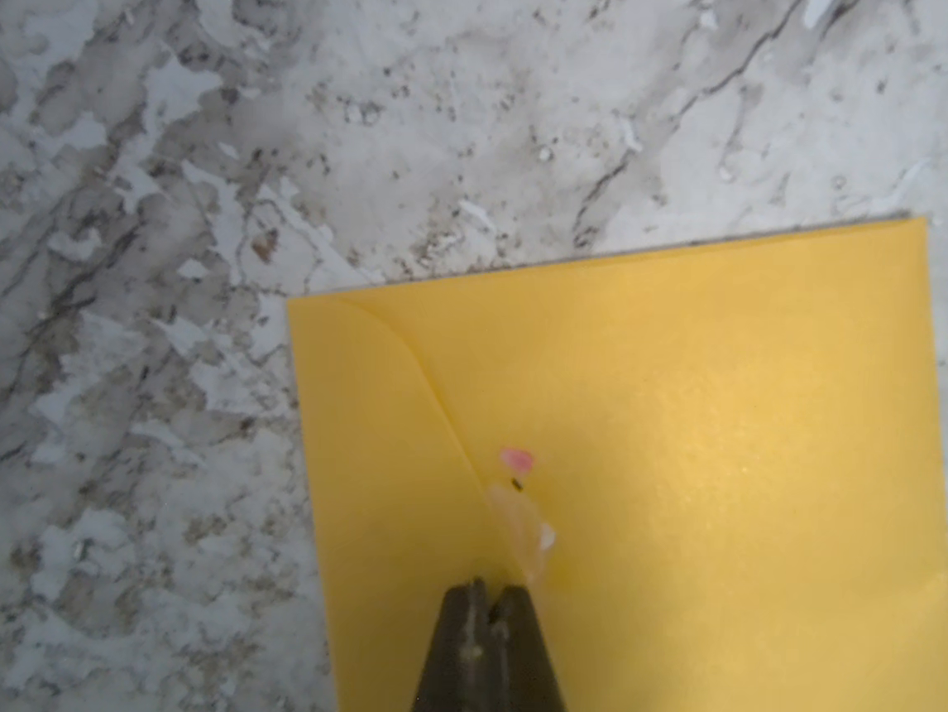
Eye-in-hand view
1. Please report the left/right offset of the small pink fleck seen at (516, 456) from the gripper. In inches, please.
0.3 inches to the right.
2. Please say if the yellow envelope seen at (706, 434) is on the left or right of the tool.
Right.
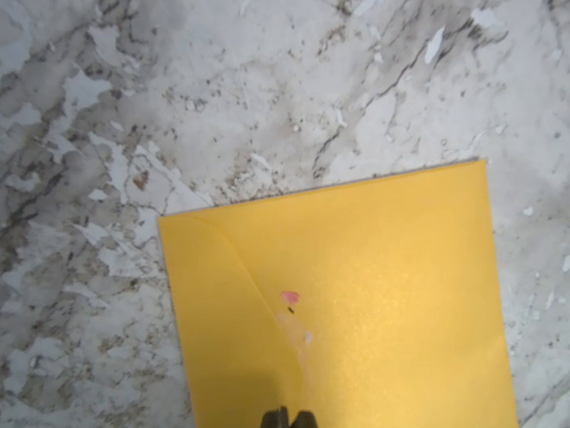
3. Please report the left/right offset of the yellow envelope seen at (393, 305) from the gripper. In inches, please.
1.5 inches to the right.
